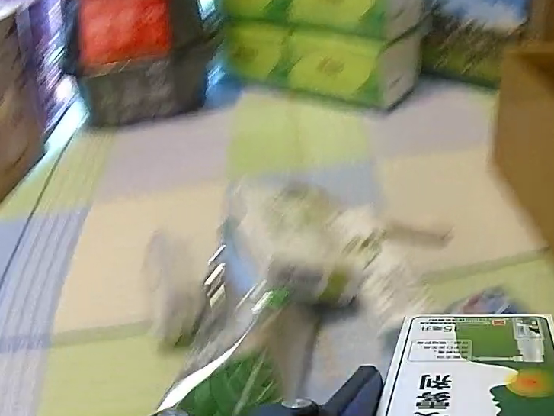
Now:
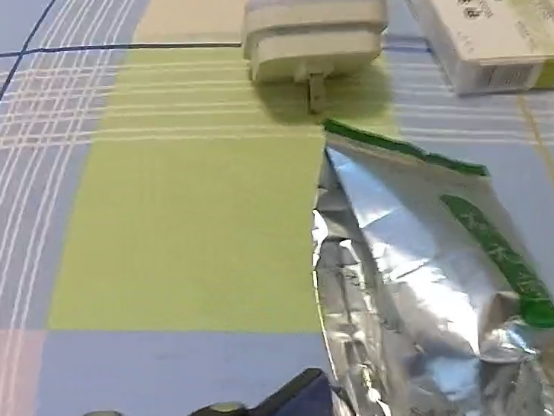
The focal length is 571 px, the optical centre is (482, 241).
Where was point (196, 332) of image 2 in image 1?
out of view
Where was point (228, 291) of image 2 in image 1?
out of view
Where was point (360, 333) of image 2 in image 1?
out of view
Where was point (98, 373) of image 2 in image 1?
out of view
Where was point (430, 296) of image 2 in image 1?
out of view
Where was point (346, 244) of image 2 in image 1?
out of view
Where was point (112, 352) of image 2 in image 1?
out of view
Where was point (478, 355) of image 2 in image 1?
out of view
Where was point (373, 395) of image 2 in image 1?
out of view
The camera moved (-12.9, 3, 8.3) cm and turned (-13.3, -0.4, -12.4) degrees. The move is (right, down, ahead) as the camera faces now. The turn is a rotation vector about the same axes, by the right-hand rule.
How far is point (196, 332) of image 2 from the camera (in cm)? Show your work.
In image 1: out of view, so can't triangulate
Estimated depth: about 17.6 cm
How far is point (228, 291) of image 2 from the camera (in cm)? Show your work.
In image 1: out of view, so can't triangulate
Estimated depth: about 18.9 cm
